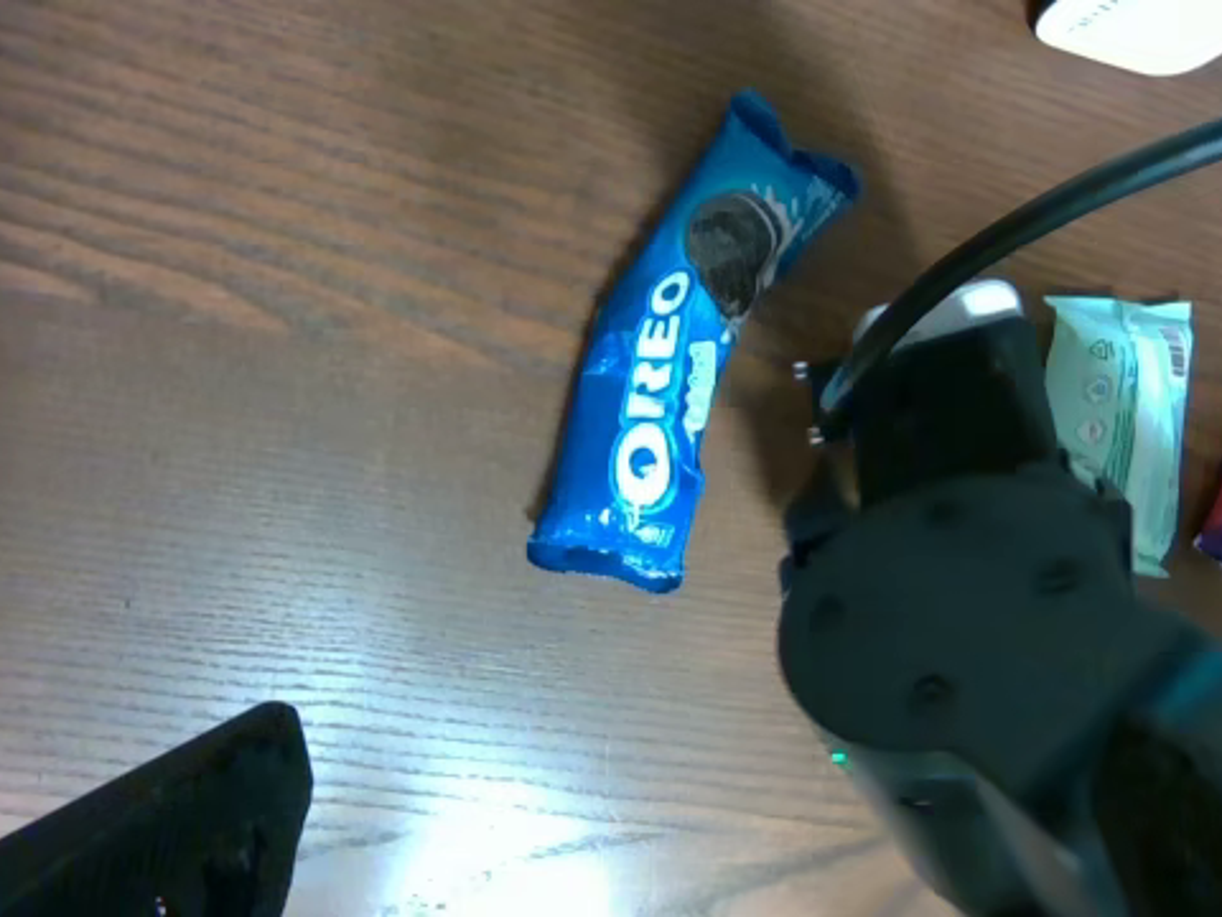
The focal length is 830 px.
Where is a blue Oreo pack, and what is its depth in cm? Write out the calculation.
Position in the image: (767, 192)
Endpoints: (583, 572), (783, 134)
Size in pixels = √((783 − 583)² + (572 − 134)²) = 482 px
True size ≈ 18.3 cm
Distance = focal length × true size / size in pixels = 830 × 18.3 / 482 = 31.5 cm
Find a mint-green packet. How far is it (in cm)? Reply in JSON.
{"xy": [1123, 342], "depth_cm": 35.6}
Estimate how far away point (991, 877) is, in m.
0.13
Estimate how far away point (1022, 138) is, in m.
0.37
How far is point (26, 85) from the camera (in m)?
0.26
